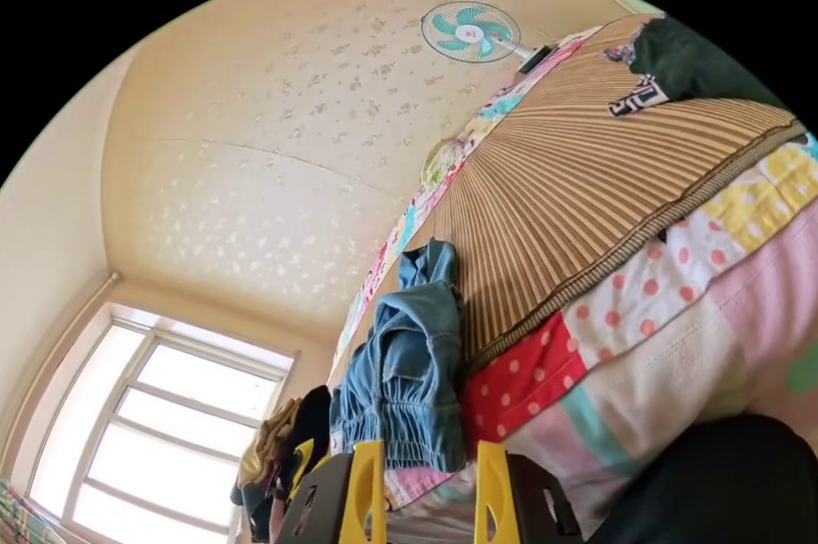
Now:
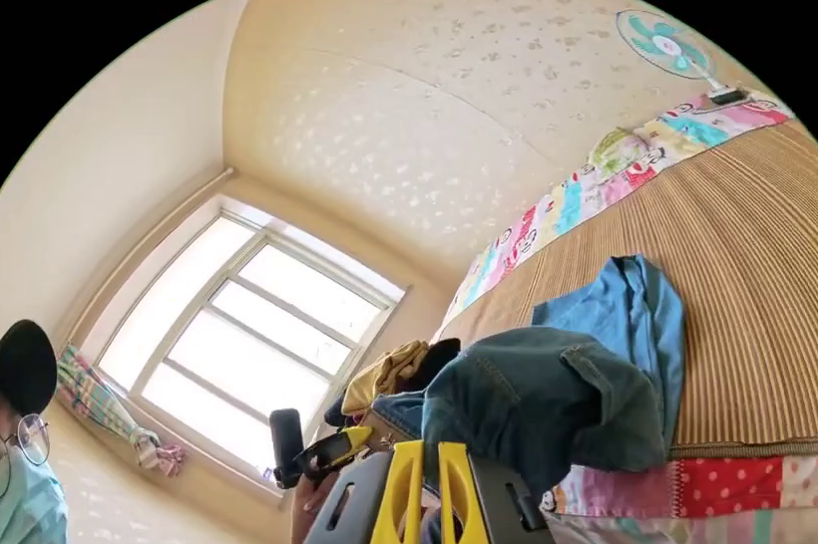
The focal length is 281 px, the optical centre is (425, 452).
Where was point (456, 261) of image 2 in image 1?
[332, 316]
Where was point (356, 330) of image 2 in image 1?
[258, 408]
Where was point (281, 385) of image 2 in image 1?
[198, 481]
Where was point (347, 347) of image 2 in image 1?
[252, 427]
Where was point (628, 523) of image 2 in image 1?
[446, 489]
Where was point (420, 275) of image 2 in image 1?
[304, 339]
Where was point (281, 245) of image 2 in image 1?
[171, 342]
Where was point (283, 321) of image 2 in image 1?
[186, 416]
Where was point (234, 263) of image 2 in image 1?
[132, 369]
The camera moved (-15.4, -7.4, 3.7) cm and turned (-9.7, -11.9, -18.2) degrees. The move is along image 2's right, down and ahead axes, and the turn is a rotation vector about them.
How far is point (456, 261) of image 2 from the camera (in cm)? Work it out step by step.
Same point in image 1: (332, 316)
Lens distortion: too large to triangulate
Estimated depth ≈ 193.9 cm
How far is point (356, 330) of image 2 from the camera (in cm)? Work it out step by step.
Same point in image 1: (258, 408)
Lens distortion: too large to triangulate
Estimated depth ≈ 214.6 cm
